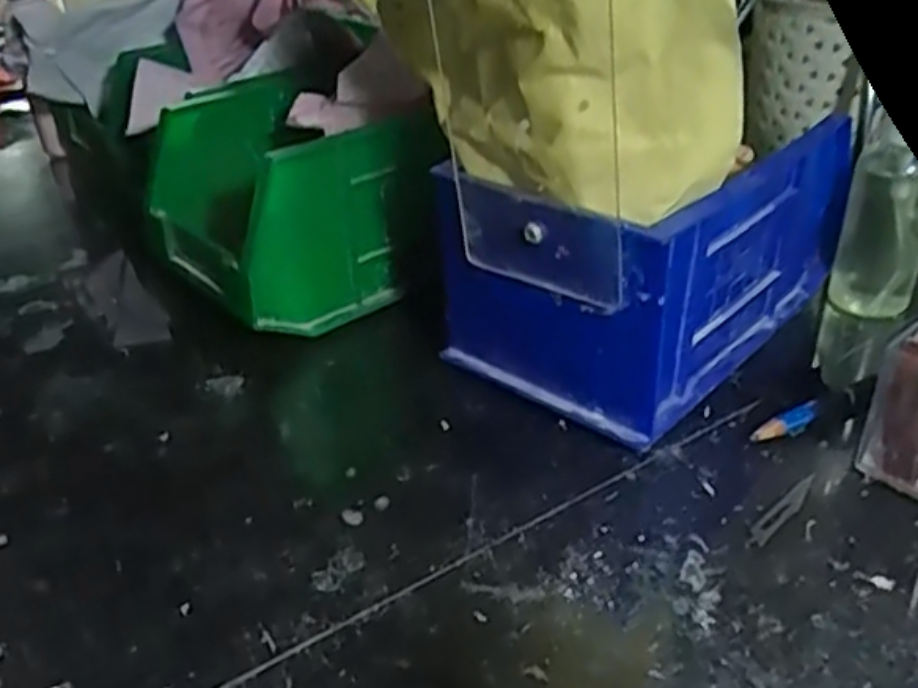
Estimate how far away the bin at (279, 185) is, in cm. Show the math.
Opposite edges: (147, 202), (429, 202)
Actual span: about 13.5 cm
Span in the image = 429 - 147 = 282 px
Focal length: about 880 px
Depth = focal length * actual span / span in the image = 880 * 13.5 / 282 = 42.1 cm
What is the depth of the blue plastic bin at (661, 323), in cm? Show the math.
Opposite edges: (434, 201), (846, 201)
Actual span: about 17.4 cm
Span in the image = 846 - 434 = 412 px
Depth = focal length * actual span / span in the image = 880 * 17.4 / 412 = 37.2 cm
